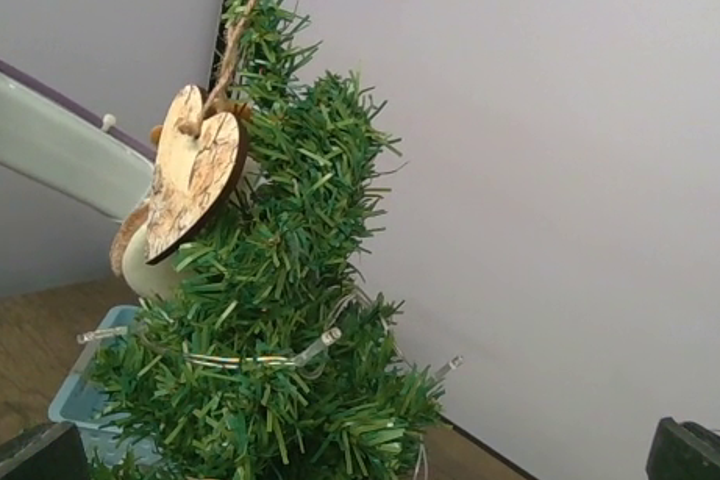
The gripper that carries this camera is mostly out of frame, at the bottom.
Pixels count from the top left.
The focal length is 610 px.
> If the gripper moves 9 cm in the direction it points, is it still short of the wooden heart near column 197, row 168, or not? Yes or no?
Yes
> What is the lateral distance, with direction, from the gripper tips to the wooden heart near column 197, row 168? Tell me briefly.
Around 6.9 cm to the left.
